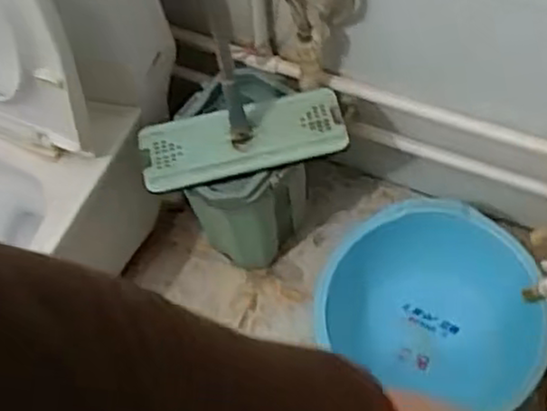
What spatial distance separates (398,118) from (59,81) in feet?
1.940

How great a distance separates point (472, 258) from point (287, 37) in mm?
509

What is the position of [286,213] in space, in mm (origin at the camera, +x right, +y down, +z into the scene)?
(22, 13, 1254)

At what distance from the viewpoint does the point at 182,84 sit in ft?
4.893

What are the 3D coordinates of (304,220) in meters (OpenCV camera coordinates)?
(0.066, 0.032, 1.527)

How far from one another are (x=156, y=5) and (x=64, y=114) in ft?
0.802

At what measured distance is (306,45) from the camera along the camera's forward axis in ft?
3.845

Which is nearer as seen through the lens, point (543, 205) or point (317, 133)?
point (317, 133)

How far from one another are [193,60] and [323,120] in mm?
393

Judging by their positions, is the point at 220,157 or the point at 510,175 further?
the point at 510,175

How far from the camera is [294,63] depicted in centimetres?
130.6

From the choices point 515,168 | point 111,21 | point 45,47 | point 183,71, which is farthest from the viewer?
point 183,71

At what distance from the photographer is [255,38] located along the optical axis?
129.2 cm

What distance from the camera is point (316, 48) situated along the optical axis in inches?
47.32

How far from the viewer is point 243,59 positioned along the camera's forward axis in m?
1.348

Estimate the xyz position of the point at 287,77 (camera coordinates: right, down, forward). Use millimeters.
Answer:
(27, -238, 1331)

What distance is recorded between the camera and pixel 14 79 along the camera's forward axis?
1069 mm

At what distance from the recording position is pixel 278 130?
114.3cm

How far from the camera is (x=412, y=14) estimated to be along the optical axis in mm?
1148

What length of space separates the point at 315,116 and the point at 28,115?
44.3cm

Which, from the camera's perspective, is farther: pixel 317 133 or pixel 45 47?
pixel 317 133

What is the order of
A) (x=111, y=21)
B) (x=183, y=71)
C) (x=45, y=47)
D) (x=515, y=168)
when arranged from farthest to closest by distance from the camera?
(x=183, y=71), (x=515, y=168), (x=111, y=21), (x=45, y=47)

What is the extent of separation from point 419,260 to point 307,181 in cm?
34.3
